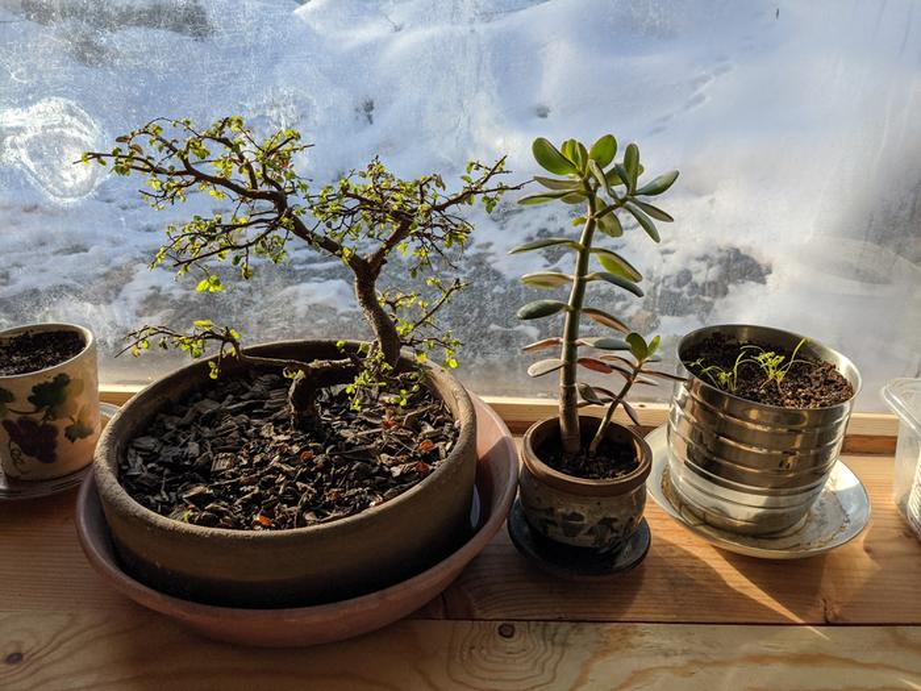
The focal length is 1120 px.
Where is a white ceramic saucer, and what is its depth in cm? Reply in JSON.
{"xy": [783, 545], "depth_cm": 82.6}
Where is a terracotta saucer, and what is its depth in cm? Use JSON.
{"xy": [325, 614], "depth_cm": 70.0}
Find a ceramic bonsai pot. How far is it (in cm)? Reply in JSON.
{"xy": [294, 549], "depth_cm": 69.1}
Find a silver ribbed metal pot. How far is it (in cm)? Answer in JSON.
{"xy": [753, 442], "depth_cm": 77.4}
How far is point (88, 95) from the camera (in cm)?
95.2
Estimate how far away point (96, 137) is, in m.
0.971
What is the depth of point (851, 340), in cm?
100.4
